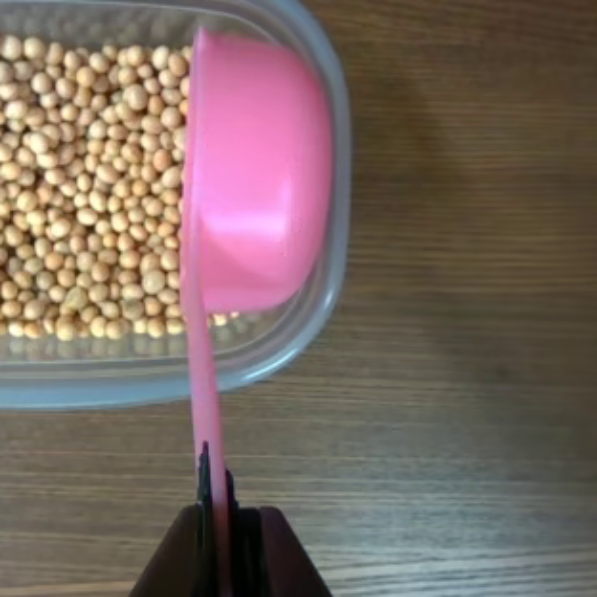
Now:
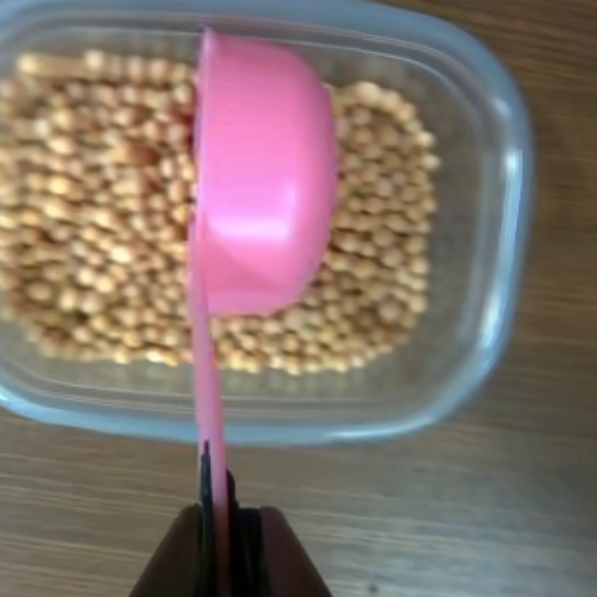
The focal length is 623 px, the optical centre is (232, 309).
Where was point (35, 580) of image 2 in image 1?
out of view
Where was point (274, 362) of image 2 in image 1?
[136, 327]
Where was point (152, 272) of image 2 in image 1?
[7, 247]
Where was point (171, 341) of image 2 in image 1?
[31, 314]
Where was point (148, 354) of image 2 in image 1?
[10, 329]
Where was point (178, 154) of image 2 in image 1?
[23, 126]
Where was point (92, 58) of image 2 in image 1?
out of view
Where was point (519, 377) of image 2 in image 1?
[398, 328]
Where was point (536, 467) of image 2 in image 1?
[424, 415]
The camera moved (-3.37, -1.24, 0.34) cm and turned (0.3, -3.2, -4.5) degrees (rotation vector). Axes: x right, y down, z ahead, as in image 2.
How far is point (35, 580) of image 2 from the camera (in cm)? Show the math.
In image 1: out of view, so can't triangulate
Depth by eye ≈ 25.1 cm
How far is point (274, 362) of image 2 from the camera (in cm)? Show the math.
In image 1: (136, 327)
Lens distortion: small
Without the rotation = (136, 327) rotated by (-0.3, 3.2, 4.5) degrees = (170, 324)
Parallax in x = 170 - 274 = -104 px
Pixels from centre = 170 - 232 = -62 px
Depth = (focal length · move right - pixels from centre · move ahead) / parallax = (623 · (-3.37) - (-62) · 0.34) / (-104) = (-2099.51 - (-21.08)) / (-104) = -2078.43 / (-104) = 20.0 cm
